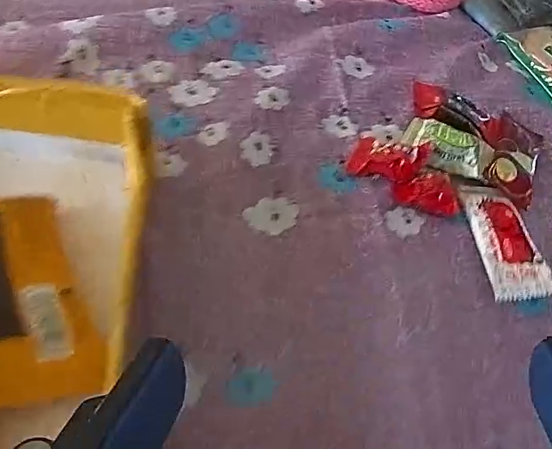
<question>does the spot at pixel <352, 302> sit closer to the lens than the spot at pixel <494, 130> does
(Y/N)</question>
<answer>Y.</answer>
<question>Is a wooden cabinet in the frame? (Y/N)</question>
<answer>N.</answer>
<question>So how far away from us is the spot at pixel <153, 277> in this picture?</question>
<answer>23.0 centimeters.</answer>
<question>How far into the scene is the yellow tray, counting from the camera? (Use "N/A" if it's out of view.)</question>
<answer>21.0 centimeters.</answer>
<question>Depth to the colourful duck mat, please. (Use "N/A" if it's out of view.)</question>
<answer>N/A</answer>
